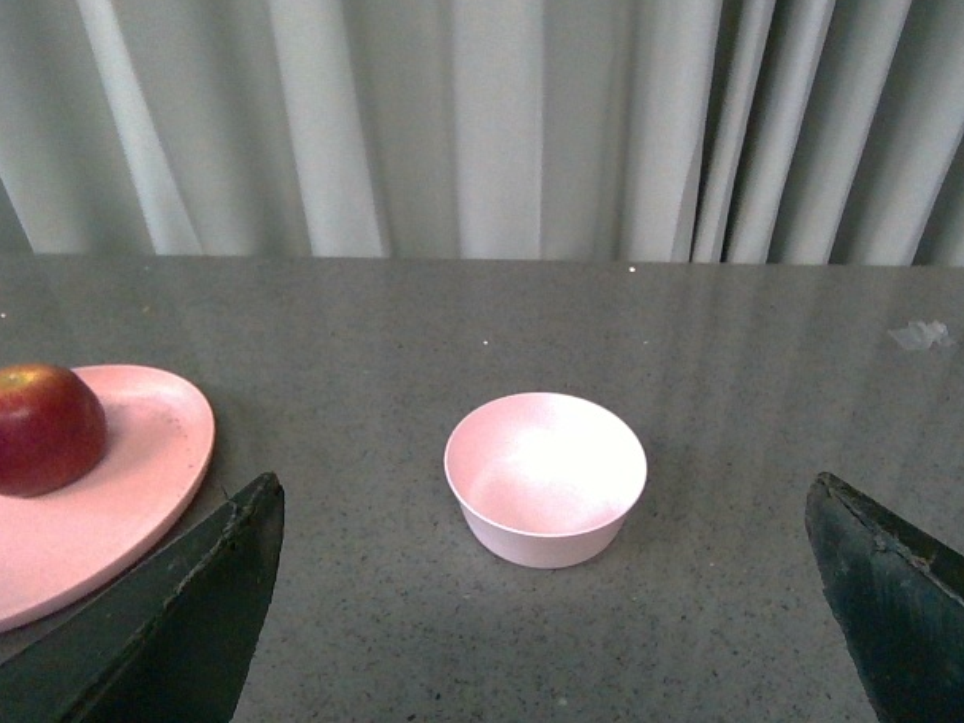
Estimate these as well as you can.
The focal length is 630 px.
the plate at x=64, y=541 from fingertips, gripper axes - left 10.7 inches, then down 8.9 inches, then forward 7.8 inches
the apple left or right of hand - left
the bowl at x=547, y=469 left or right of hand - right
distance camera to the apple - 15.7 inches
